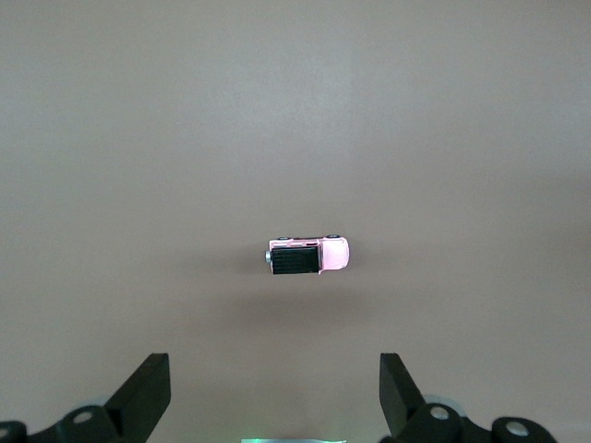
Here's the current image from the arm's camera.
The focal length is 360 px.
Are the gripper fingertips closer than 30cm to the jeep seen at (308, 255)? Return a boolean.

false

